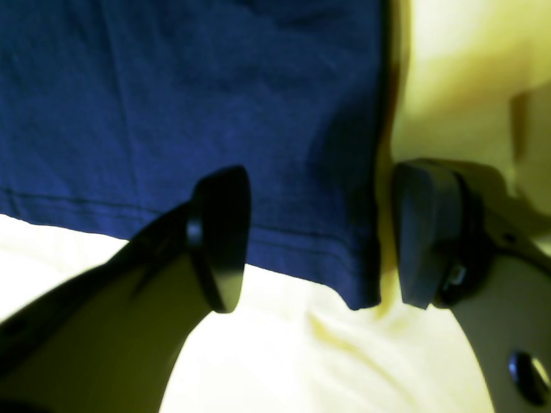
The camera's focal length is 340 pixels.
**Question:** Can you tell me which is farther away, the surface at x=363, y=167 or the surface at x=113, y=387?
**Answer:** surface at x=363, y=167

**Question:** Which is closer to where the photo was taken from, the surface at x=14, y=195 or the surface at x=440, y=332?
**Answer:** surface at x=440, y=332

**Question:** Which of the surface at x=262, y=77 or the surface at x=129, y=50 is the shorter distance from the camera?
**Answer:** surface at x=262, y=77

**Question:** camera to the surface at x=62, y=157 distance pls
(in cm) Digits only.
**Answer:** 24.0

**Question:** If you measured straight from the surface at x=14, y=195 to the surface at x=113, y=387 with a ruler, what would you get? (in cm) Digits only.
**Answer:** 28.9

